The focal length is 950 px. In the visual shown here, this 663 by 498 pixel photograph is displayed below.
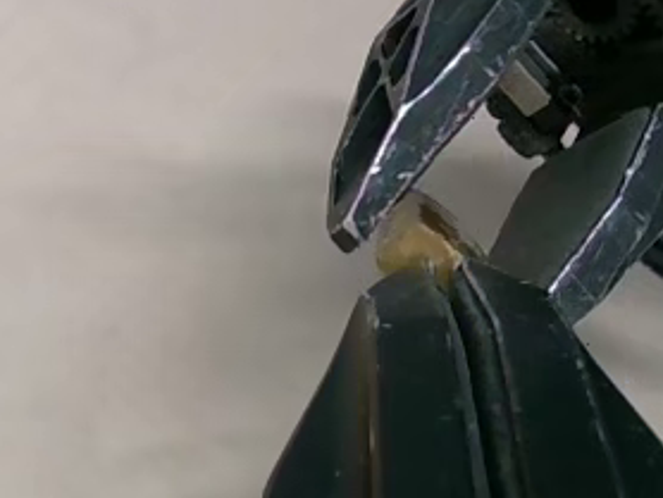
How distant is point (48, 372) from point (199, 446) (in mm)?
33

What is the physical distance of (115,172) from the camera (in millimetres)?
247

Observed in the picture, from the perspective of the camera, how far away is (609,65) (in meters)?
0.162

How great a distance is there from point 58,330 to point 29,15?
0.144 meters

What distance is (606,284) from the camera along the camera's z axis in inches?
5.17

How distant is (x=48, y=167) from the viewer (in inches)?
9.34

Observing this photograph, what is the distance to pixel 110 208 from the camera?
234 mm

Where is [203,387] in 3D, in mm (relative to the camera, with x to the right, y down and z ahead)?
(-26, 28, 196)

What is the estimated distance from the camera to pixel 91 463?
17.2 cm

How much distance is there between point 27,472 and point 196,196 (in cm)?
10.2

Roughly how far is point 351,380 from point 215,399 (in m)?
0.124

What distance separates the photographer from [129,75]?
0.955 ft

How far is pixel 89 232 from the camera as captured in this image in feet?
0.732

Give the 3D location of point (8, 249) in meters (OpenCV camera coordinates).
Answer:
(-0.071, 0.000, 0.208)

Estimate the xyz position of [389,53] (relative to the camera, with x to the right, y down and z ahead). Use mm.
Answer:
(8, -27, 129)

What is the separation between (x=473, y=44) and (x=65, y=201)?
135 millimetres

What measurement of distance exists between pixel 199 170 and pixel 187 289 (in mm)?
53

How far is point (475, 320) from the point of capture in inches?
3.11
